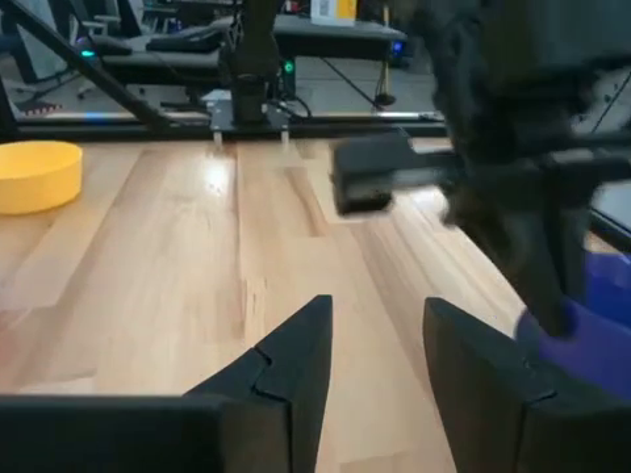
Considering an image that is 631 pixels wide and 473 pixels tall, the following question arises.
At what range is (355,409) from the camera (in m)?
0.258

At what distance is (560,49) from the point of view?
151mm

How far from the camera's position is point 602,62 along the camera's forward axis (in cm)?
15.0

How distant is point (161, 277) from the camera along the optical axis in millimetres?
377

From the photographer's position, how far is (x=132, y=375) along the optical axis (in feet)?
0.924

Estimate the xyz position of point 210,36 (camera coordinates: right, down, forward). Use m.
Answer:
(-0.265, -0.514, 1.113)

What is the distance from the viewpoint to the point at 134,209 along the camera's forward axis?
1.609ft

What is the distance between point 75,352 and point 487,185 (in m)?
0.283

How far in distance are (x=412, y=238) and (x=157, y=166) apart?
1.234 feet

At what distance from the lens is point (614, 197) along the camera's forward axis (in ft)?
9.158

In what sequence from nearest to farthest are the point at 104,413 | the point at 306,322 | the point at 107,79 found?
the point at 104,413, the point at 306,322, the point at 107,79

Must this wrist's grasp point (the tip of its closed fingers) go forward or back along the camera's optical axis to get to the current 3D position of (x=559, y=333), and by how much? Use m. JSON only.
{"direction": "forward", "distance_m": 0.074}

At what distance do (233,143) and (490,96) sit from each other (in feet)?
1.854

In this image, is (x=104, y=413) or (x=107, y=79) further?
(x=107, y=79)

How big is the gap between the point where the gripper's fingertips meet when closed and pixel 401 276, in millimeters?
282

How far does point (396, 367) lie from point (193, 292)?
17.7cm

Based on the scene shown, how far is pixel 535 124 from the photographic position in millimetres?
188

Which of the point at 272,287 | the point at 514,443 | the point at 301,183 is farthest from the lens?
the point at 301,183

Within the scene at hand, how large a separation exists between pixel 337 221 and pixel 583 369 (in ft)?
1.052

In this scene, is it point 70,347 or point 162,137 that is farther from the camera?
point 162,137

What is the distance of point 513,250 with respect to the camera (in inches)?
7.68

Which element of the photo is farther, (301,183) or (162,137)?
(162,137)

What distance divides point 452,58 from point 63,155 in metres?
0.490

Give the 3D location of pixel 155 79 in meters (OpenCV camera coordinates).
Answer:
(-0.378, -0.374, 1.044)

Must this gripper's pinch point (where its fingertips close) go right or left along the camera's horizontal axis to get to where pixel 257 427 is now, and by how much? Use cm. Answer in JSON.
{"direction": "left", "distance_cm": 2.5}

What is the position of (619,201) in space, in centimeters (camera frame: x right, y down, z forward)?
(208.8, -24.0, 275.6)

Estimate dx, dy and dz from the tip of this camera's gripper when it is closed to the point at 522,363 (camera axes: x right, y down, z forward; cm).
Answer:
(1.5, 0.2, -4.1)
